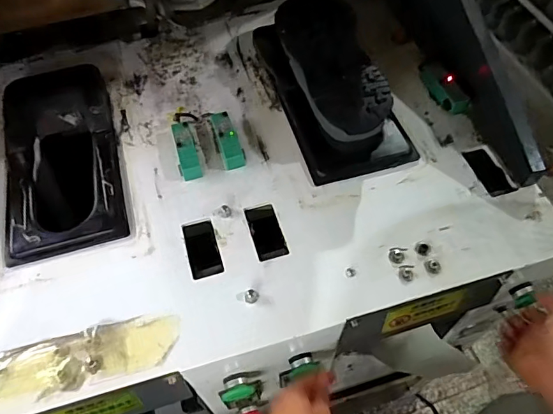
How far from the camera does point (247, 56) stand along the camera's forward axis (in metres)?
0.746

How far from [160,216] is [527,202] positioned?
0.467 m

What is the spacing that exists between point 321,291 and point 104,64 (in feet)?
1.737

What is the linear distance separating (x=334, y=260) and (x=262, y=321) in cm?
11.3

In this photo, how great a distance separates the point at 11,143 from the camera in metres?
0.626

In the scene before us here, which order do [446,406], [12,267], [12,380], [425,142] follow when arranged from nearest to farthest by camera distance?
[12,380], [12,267], [425,142], [446,406]

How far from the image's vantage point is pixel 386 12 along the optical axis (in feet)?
2.713

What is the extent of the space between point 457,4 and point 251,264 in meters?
0.476

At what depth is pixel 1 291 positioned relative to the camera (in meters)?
0.527

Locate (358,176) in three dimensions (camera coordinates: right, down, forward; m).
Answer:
(0.109, -0.041, 0.602)

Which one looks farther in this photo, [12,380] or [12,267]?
[12,267]

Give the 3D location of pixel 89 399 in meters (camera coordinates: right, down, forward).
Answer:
(-0.196, 0.203, 0.469)

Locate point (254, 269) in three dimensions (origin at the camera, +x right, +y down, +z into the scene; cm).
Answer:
(-2.7, 7.4, 53.1)

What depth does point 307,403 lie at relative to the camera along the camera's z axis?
1.605 ft

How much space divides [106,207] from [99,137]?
128 mm

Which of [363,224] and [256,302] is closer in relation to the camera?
[256,302]

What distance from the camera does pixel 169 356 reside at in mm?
480

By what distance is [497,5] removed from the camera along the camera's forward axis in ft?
6.736

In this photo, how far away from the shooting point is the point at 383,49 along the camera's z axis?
74.6cm

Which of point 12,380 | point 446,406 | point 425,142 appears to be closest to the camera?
point 12,380

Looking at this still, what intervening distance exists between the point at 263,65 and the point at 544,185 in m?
1.601

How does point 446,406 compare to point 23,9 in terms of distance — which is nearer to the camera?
point 23,9

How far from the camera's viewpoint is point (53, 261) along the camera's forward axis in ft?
1.797
